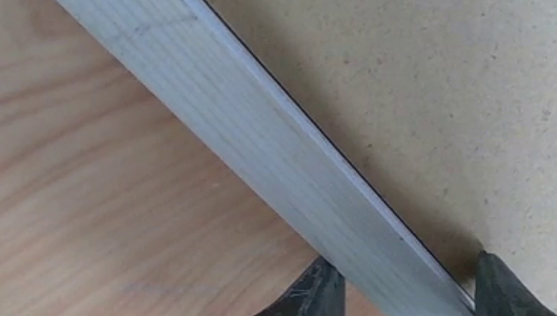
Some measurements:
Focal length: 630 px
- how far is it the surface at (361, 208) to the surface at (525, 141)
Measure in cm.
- I'd say 4.2 cm.
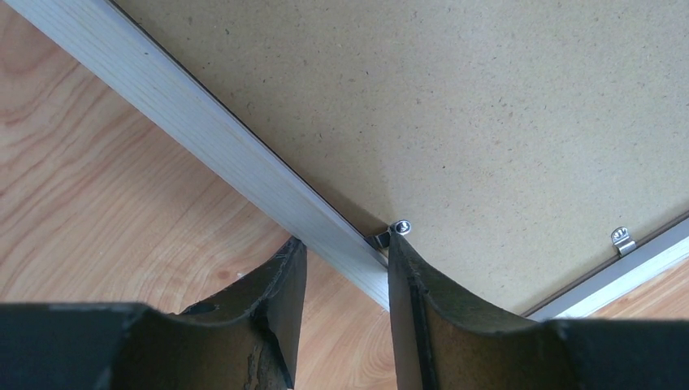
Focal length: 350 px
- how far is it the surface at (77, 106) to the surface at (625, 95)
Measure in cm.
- I'd say 20.0 cm.
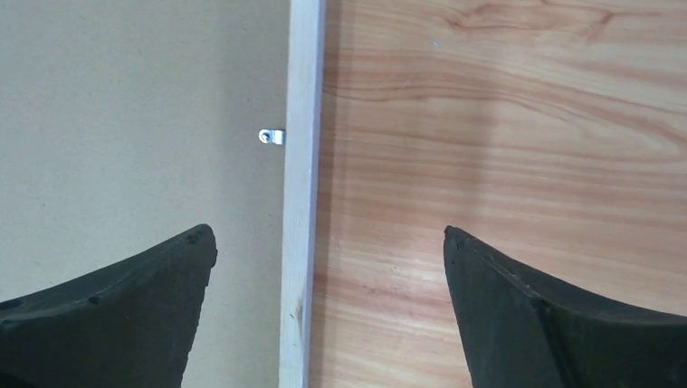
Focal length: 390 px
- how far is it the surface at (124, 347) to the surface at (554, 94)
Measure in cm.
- I'd say 22.5 cm.
